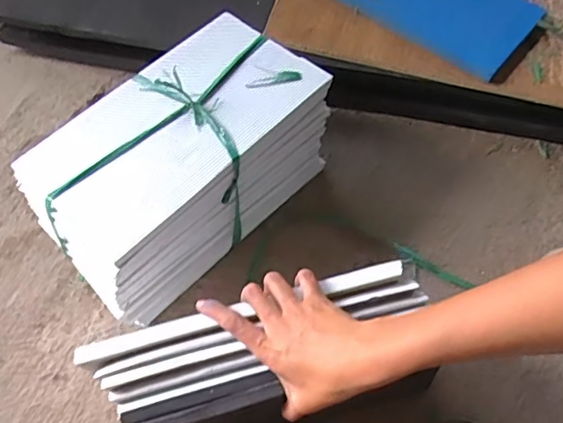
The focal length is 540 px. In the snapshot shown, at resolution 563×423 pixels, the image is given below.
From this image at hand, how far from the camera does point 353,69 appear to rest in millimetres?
671

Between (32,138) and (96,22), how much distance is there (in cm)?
16.9

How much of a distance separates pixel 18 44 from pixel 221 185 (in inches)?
16.48

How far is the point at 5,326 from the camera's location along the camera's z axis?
568mm

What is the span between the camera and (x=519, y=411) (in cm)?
54.1

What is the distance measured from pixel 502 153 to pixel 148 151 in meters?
0.454

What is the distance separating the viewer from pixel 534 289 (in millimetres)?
332

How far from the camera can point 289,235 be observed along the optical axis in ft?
2.052

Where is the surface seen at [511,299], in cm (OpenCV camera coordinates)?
(14.3, 5.4, 33.8)

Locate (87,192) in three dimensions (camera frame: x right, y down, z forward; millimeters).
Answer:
(-177, -18, 484)

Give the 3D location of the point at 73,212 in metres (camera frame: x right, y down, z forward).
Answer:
(-0.187, 0.001, 0.478)

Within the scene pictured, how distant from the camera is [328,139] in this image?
2.289 feet

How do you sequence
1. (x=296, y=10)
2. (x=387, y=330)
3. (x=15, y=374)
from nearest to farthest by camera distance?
(x=387, y=330) < (x=15, y=374) < (x=296, y=10)

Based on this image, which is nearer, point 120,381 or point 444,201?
point 120,381

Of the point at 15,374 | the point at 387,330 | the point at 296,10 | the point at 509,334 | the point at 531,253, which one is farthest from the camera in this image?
the point at 296,10

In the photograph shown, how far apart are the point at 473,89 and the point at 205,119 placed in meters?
0.337

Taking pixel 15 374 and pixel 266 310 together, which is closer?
pixel 266 310

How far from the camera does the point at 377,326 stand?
0.393 metres

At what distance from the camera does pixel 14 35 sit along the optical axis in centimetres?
70.6

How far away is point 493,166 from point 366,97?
0.597 feet

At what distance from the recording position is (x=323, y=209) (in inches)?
25.45

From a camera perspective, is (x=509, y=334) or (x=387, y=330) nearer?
(x=509, y=334)

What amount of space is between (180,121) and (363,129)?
0.907 ft
